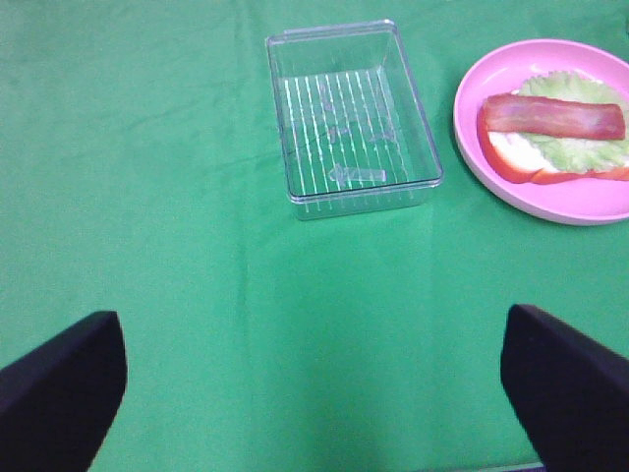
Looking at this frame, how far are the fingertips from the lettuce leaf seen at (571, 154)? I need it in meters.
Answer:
0.410 meters from the fingertips.
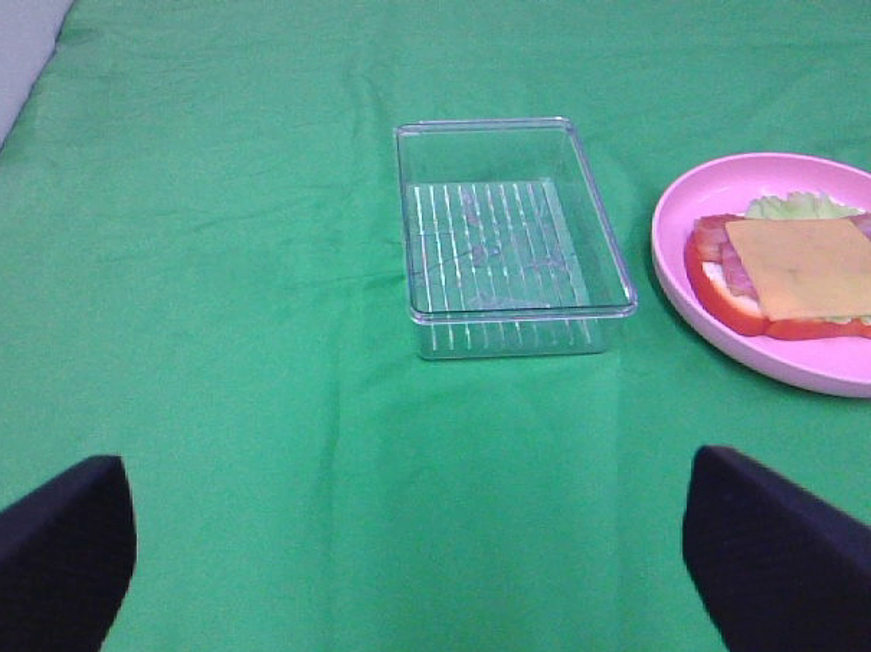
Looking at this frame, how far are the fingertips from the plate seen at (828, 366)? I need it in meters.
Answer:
0.407 meters from the fingertips.
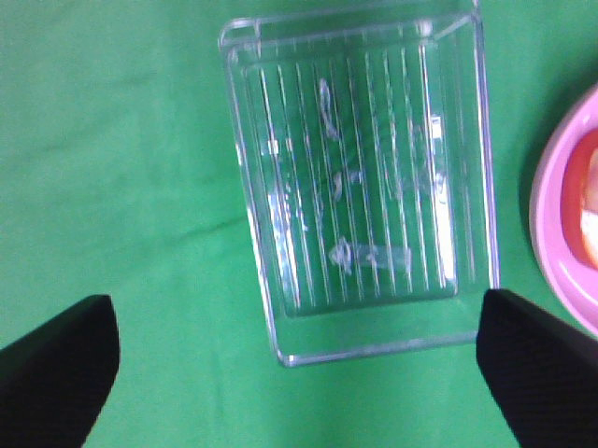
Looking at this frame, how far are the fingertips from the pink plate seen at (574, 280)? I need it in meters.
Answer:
0.256 meters from the fingertips.
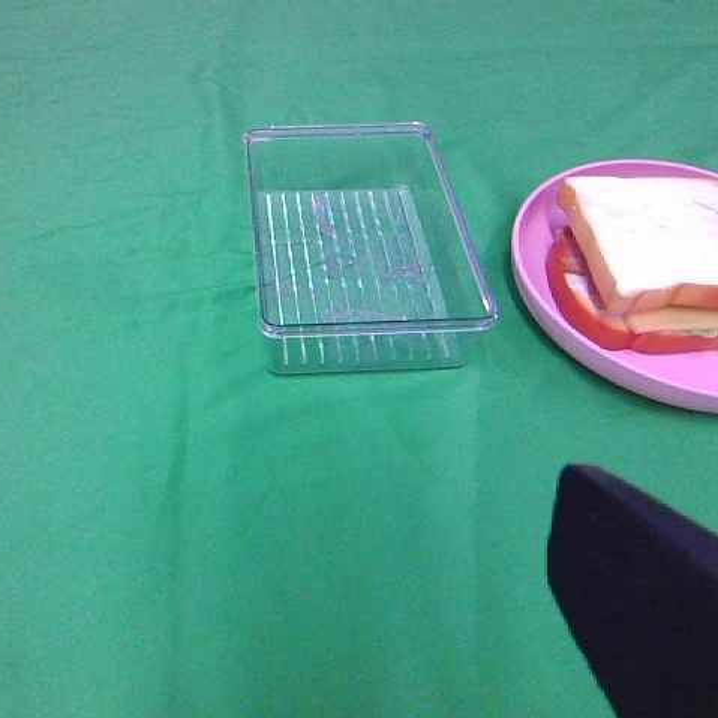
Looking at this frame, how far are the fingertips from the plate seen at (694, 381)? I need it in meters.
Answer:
0.406 meters from the fingertips.
